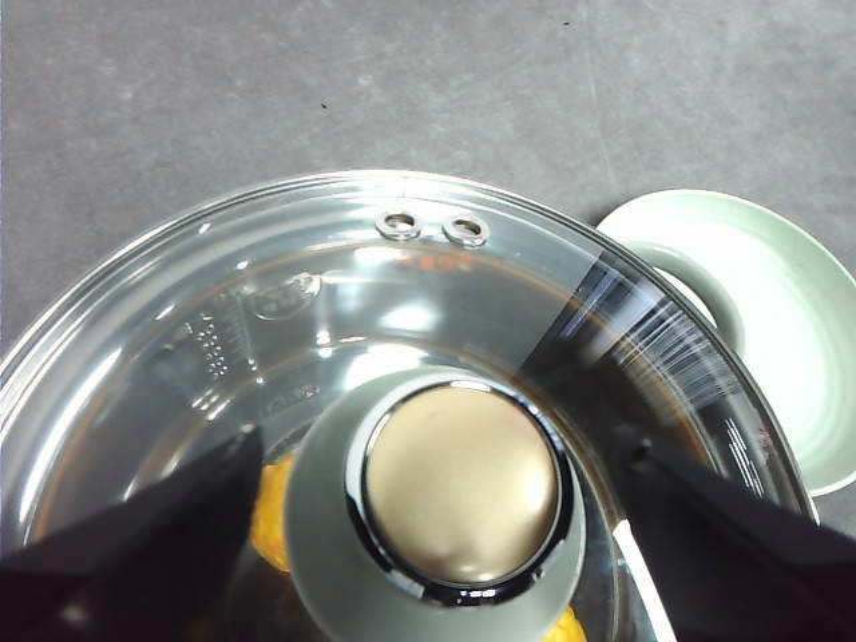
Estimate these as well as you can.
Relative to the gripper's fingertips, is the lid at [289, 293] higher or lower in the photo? higher
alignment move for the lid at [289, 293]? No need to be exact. left by 0.05 m / up by 0.01 m
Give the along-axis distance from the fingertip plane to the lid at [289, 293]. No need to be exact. 0.09 m
